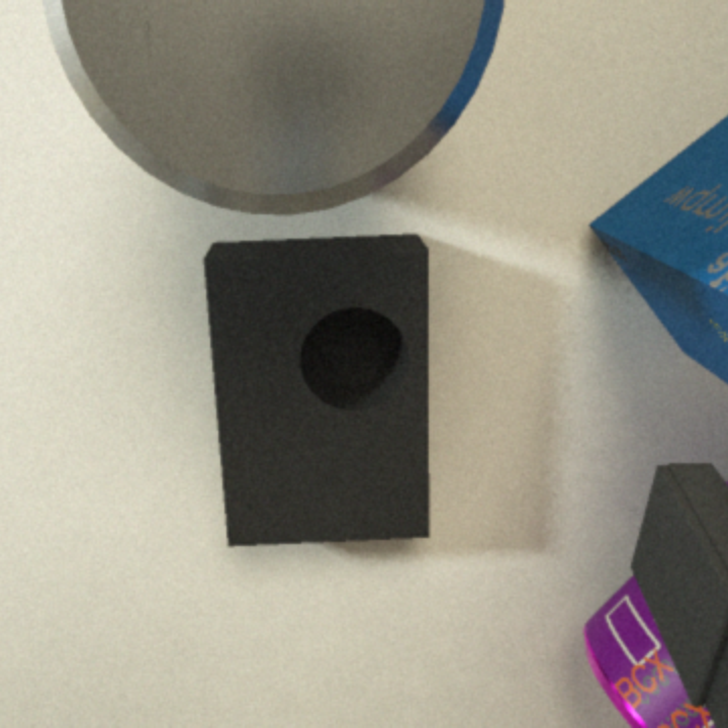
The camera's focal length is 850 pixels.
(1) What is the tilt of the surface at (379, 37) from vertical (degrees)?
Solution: 90 degrees
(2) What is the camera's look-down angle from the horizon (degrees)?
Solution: 71 degrees
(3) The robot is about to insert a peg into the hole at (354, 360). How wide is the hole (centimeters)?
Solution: 3.1 cm
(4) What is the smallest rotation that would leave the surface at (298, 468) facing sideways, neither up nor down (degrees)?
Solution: 90 degrees
